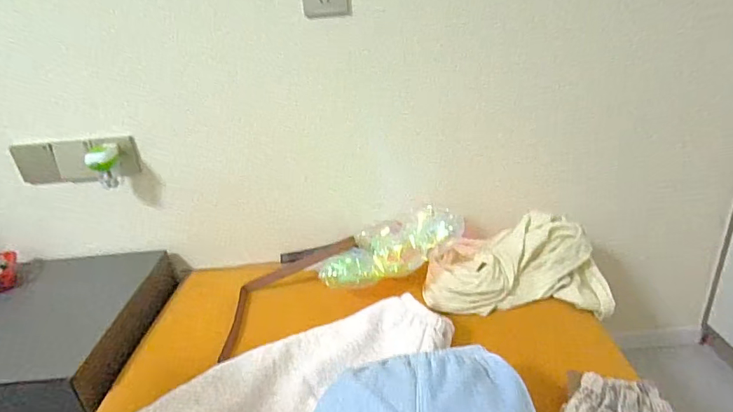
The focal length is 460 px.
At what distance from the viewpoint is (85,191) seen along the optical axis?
1177 mm

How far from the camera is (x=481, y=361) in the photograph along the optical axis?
1.866 ft

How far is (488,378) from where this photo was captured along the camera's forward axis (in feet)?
1.767

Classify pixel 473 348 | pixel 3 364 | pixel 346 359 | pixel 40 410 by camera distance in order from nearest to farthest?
pixel 473 348, pixel 346 359, pixel 40 410, pixel 3 364

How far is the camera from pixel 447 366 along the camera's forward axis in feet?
1.826

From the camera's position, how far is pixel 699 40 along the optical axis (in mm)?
1068

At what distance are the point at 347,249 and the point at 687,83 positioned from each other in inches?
36.37

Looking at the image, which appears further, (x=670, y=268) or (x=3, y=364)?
(x=670, y=268)

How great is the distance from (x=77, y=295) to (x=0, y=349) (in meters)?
0.187

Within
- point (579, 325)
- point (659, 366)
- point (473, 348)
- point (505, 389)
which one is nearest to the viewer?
point (505, 389)

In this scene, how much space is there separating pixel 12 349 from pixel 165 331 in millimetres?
433

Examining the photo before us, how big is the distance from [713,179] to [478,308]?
74.1cm

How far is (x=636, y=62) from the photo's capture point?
48.78 inches

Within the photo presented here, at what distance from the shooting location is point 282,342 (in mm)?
750

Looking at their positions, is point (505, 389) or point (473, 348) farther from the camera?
point (473, 348)

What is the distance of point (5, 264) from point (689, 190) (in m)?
1.632

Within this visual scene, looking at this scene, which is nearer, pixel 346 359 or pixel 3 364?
pixel 346 359

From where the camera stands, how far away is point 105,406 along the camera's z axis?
753mm

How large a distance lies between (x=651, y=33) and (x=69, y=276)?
5.240 feet

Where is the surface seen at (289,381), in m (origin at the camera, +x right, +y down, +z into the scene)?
(-0.114, 0.261, 0.680)

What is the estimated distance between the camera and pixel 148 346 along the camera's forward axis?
0.876 m

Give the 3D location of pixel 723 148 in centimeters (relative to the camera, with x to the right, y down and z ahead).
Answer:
(82.8, -13.4, 105.9)

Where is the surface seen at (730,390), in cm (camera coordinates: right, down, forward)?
(88.4, 44.9, 111.0)
